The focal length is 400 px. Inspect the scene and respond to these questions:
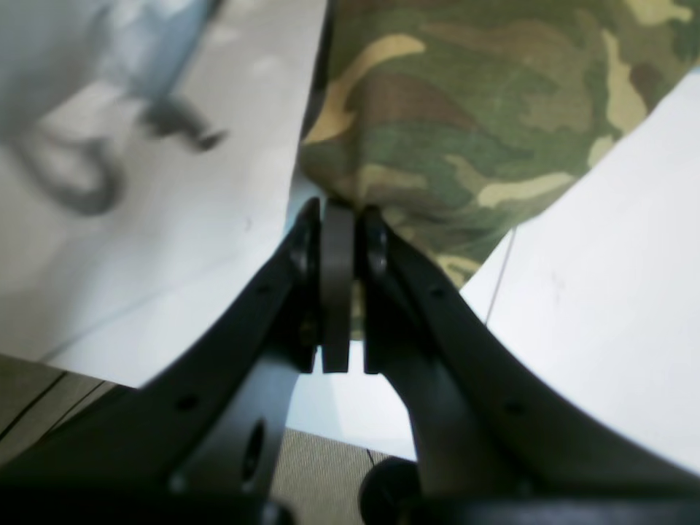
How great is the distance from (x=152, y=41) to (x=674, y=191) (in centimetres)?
30.8

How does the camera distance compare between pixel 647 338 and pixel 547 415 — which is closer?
pixel 547 415

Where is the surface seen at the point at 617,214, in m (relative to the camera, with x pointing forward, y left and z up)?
(0.238, -0.160, 0.029)

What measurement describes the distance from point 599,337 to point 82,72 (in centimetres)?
32.1

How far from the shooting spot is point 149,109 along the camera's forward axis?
20.2cm

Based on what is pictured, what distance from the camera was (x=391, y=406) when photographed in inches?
8.95

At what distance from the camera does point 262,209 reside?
21.3 centimetres

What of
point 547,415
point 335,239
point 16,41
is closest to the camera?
point 547,415

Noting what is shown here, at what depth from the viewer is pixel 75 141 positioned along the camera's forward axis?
19.9 cm

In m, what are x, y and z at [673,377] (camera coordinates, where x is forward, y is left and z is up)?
(0.252, -0.205, -0.073)

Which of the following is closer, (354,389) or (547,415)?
(547,415)

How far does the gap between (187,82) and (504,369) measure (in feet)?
0.68

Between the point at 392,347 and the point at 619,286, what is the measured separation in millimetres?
217

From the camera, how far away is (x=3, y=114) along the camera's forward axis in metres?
0.19

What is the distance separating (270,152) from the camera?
0.21 metres

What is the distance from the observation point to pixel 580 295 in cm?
23.9

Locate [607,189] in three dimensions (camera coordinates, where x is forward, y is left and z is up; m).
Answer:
(0.236, -0.152, 0.043)

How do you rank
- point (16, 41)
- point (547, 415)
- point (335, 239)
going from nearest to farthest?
point (547, 415) < point (335, 239) < point (16, 41)

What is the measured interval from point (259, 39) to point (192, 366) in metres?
0.20

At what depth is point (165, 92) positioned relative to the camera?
0.20 metres

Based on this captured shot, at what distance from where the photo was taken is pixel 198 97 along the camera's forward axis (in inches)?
8.08

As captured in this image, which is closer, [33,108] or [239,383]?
[239,383]
